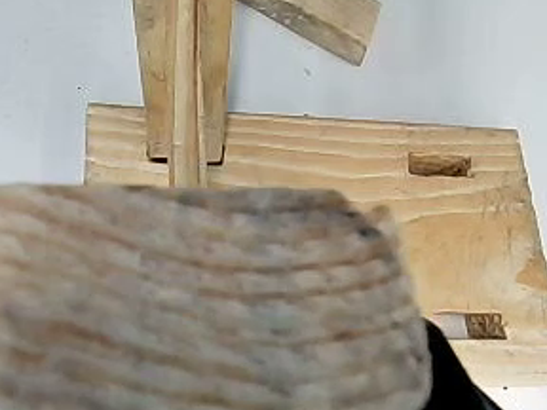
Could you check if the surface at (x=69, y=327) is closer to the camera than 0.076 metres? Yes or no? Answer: Yes.
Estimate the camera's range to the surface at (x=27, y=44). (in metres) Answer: 0.303 metres.
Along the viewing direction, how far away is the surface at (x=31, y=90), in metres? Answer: 0.293 metres.
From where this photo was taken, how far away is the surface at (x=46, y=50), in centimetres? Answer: 30.4 centimetres.
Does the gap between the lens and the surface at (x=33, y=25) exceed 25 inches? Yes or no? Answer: No.
